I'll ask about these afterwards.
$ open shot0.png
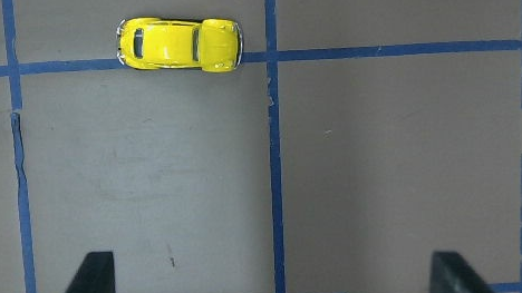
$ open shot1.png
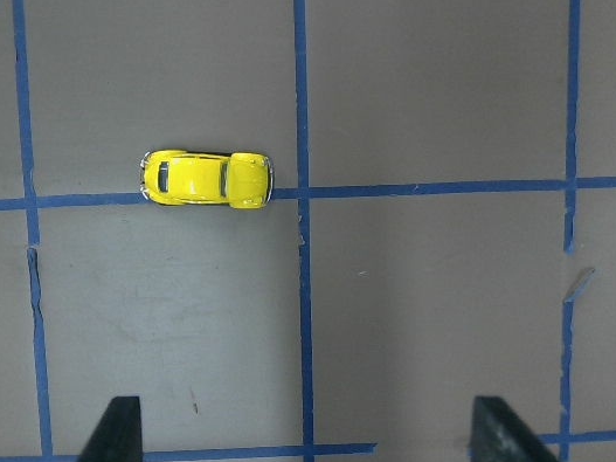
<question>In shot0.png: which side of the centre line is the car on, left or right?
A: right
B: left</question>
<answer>B</answer>
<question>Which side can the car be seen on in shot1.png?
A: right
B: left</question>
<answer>B</answer>
